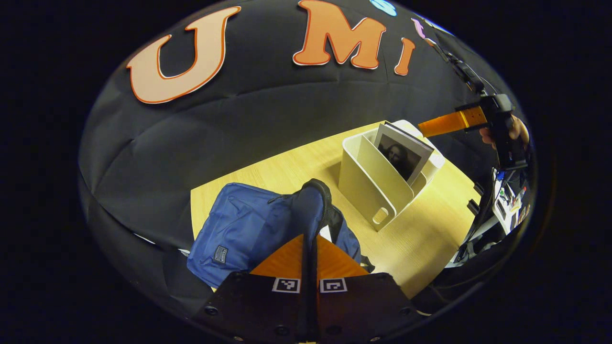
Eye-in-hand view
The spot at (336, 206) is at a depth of 45.4 centimetres.
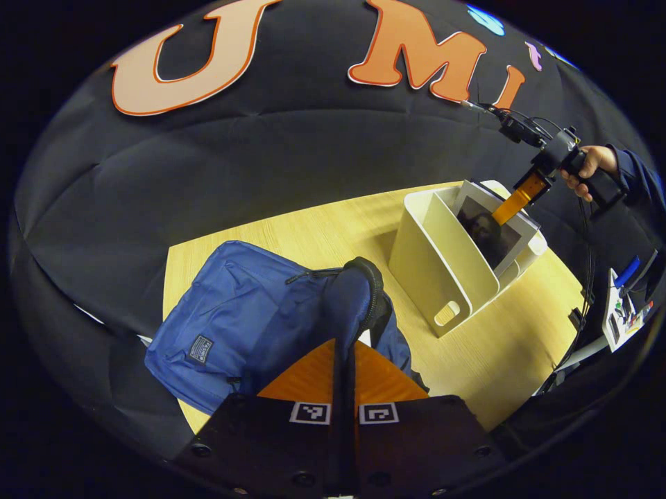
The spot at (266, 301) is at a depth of 33.2 centimetres.
